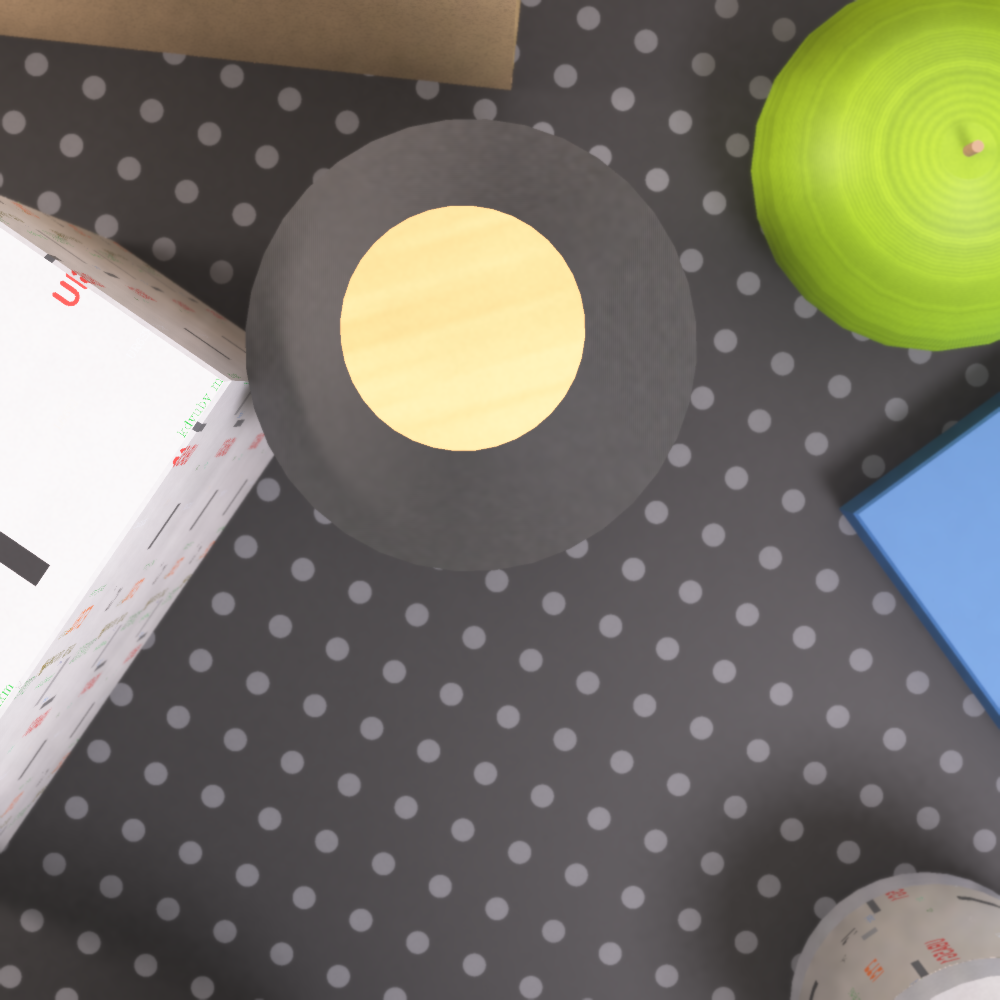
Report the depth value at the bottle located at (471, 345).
30.9 cm

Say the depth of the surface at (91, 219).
60.8 cm

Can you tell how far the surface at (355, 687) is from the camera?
61.3 cm

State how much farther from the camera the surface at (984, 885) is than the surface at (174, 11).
8.3 cm

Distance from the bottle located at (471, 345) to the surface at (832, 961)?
31.1 cm

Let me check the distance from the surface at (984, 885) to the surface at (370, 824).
15.1 cm

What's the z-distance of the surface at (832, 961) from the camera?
58.1 cm

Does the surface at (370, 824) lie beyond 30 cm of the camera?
yes

